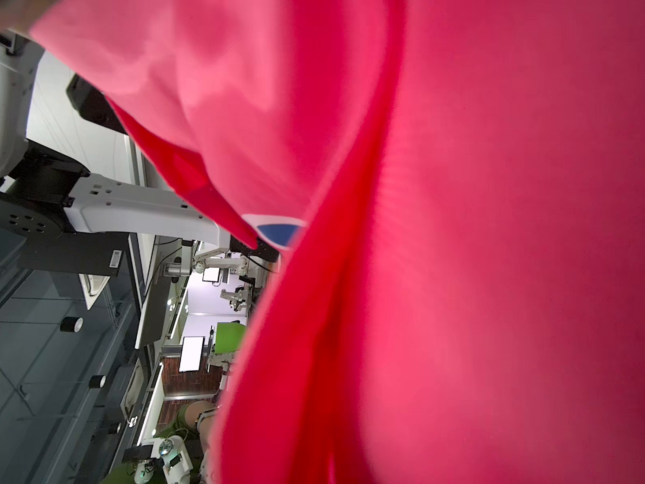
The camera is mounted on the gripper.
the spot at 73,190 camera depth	13.4 inches.
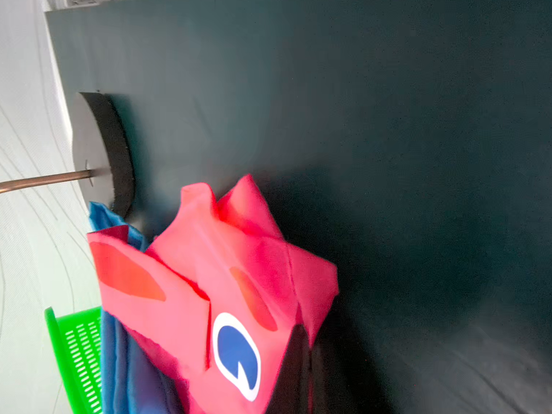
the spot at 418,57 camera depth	2.6 inches.
